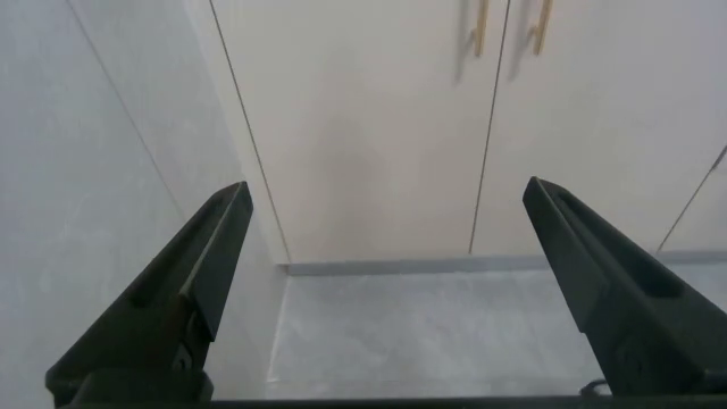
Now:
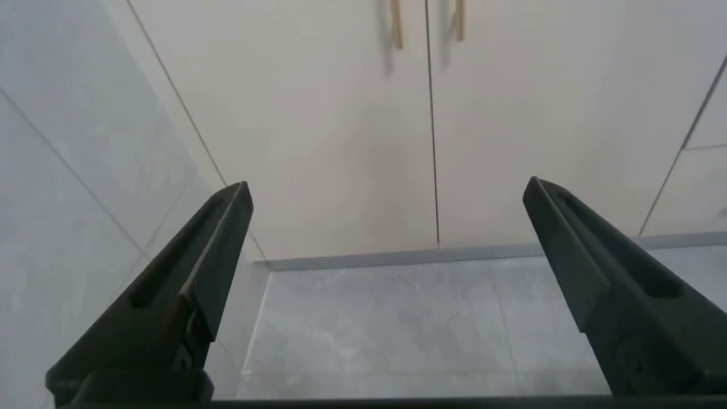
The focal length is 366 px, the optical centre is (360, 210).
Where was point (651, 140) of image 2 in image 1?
[684, 161]
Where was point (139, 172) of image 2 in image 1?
[196, 161]
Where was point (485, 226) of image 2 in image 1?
[518, 237]
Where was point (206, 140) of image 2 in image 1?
[256, 133]
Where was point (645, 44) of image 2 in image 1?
[698, 71]
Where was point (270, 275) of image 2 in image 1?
[289, 280]
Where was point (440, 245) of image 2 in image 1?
[471, 254]
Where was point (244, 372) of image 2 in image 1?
[269, 379]
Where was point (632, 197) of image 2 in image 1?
[657, 214]
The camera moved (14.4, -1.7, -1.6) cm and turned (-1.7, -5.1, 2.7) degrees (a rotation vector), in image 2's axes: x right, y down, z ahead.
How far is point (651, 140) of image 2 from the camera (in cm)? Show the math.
In image 1: (684, 161)
Lens distortion: too large to triangulate
Depth ≈ 60.1 cm
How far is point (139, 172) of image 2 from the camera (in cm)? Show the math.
In image 1: (196, 161)
Lens distortion: small
Corrected for the turn = (196, 161) rotated by (1.7, 5.1, -2.7) degrees = (231, 159)
Disparity in x = 231 - 139 = 92 px
Pixels from centre = 231 - 360 = -129 px
Depth = (focal length * move right - pixels from centre * move ahead) / disparity = (366 * 14.4 - (-129) * (-1.6)) / 92 = (5270.4 - 206.4) / 92 = 5064 / 92 = 55.0 cm
